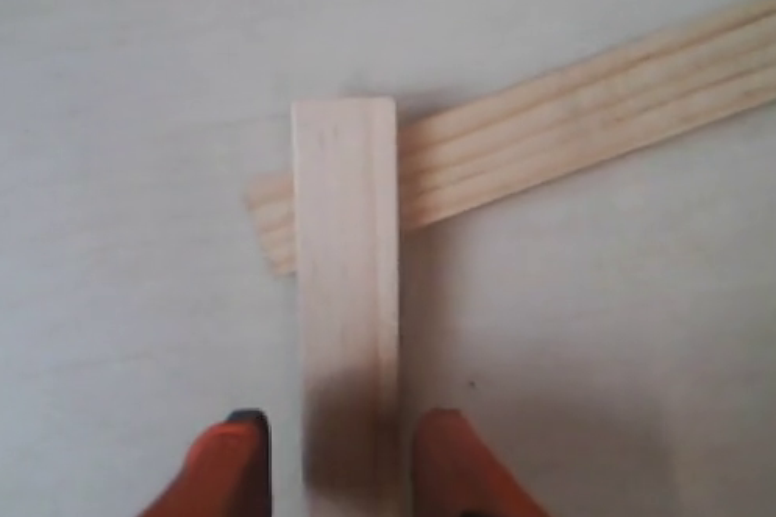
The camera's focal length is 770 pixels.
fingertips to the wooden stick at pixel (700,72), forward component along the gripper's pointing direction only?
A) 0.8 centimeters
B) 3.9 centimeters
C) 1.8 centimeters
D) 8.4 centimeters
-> B) 3.9 centimeters
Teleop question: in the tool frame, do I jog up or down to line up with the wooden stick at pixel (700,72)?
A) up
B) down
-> A) up
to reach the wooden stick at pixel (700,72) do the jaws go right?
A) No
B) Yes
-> B) Yes
